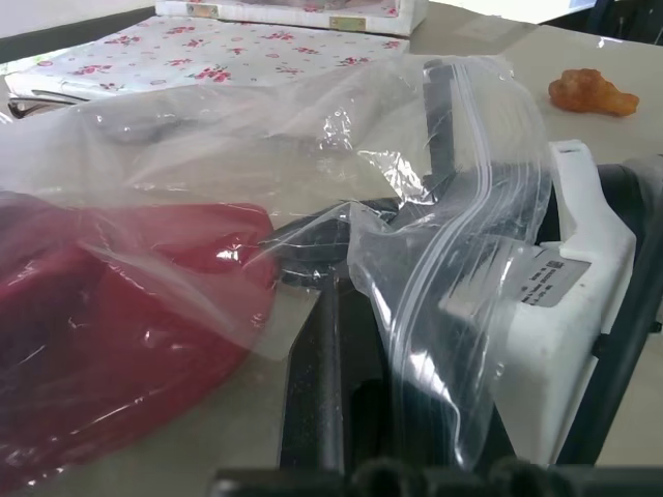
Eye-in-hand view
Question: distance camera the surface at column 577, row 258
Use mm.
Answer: Around 86 millimeters.

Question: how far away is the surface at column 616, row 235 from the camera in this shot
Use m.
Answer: It's about 0.09 meters away.

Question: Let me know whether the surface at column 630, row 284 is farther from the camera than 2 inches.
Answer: Yep.

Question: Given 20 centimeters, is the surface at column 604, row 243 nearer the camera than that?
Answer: Yep.

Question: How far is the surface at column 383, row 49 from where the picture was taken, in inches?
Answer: Approximately 16 inches.

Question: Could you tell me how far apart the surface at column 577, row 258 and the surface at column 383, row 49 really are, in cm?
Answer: I'd say 38 centimeters.

